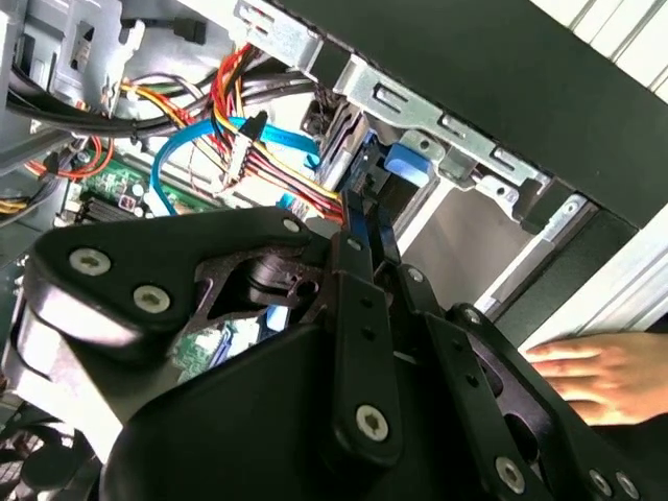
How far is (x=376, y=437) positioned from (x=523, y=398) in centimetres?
5.7

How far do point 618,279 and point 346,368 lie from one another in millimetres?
388

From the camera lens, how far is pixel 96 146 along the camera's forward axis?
0.904 ft

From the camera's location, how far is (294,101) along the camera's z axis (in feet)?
0.934

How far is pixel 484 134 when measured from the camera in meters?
0.137

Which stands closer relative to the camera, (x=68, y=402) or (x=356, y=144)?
(x=68, y=402)

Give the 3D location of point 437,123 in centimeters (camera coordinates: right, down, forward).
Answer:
(3.5, -4.1, 13.5)

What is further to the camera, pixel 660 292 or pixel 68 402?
pixel 660 292

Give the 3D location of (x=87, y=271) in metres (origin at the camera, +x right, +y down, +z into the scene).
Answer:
(-0.041, 0.004, 0.069)

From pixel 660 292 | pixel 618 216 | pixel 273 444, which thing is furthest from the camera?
pixel 660 292

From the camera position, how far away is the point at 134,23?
0.220 meters

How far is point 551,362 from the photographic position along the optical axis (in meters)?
0.397

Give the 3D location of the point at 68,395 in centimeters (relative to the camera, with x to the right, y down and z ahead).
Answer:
(-4.6, 2.5, 7.1)

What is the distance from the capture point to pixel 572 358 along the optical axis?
390mm

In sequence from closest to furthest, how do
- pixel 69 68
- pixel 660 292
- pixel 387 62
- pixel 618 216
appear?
pixel 387 62 < pixel 618 216 < pixel 69 68 < pixel 660 292

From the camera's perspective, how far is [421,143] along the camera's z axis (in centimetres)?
15.0

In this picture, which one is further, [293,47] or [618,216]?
[618,216]

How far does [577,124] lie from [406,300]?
81mm

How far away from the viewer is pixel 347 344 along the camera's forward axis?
0.078m

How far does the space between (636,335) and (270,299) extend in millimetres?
408

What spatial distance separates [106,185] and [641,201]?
0.322m

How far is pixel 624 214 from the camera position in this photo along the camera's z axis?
146 millimetres
